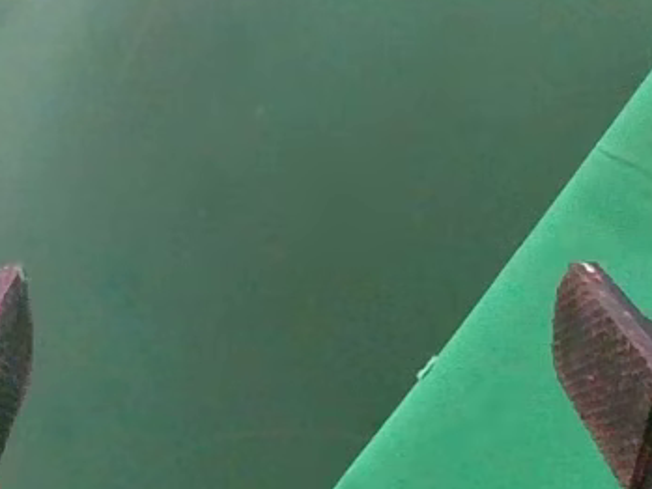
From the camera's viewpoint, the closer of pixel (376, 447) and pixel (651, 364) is pixel (651, 364).
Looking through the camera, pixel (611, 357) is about 13.9cm away.
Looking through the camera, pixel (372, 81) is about 44.5cm away.
